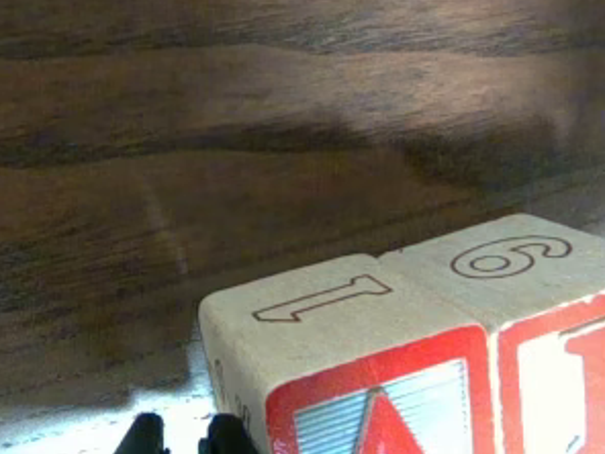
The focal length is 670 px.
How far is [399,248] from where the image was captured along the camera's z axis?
114 mm

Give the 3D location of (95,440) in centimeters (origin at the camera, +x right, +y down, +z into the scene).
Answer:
(-3.2, 3.4, 10.1)

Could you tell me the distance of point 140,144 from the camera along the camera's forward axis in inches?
3.64

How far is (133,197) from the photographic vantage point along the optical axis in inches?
3.69

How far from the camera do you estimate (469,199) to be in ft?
0.385

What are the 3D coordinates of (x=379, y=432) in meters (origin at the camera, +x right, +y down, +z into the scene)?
(0.009, 0.025, 0.083)

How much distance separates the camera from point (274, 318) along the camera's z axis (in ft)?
0.298

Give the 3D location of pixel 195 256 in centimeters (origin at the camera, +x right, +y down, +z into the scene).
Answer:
(-1.6, 0.5, 10.0)

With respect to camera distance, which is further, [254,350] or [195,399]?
[195,399]

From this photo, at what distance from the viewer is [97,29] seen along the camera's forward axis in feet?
0.283

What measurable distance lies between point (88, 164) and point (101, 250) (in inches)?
0.50

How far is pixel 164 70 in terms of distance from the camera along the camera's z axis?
0.300ft

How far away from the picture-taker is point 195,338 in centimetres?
10.3

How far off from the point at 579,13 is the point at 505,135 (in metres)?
0.023

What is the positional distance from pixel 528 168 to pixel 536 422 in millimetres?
46

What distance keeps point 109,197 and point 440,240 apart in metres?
0.054

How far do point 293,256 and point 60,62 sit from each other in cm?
4.6

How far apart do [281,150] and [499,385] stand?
4.4 centimetres

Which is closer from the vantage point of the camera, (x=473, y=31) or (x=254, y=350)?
(x=254, y=350)

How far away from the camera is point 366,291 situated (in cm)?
9.5
